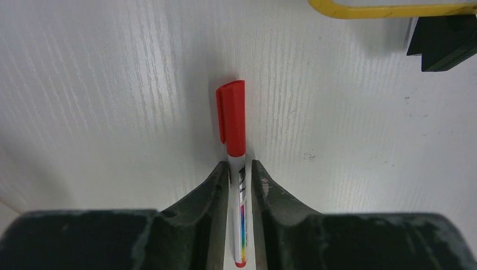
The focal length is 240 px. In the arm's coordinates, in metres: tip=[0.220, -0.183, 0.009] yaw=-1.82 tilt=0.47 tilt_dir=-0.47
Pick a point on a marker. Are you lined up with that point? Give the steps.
Marker: at (232, 118)
Where the gripper would land: (239, 166)
Error right in the picture ≈ -0.004 m
Error up in the picture ≈ 0.034 m
Picture right, in the arm's axes = (cos(yaw), sin(yaw)) = (cos(-1.82), sin(-1.82)) = (-0.247, -0.969)
Picture up, in the arm's axes = (-sin(yaw), cos(yaw)) = (0.969, -0.247)
Move = error right × picture right + error up × picture up = -0.004 × (-0.247, -0.969) + 0.034 × (0.969, -0.247) = (0.034, -0.005) m
New position = tip + move = (0.220, -0.183) + (0.034, -0.005) = (0.254, -0.188) m
Distance to move = √(0.034² + (-0.005)²) = 0.034 m
Lined up (within 0.02 m)? 0.034 ≥ 0.02, so no
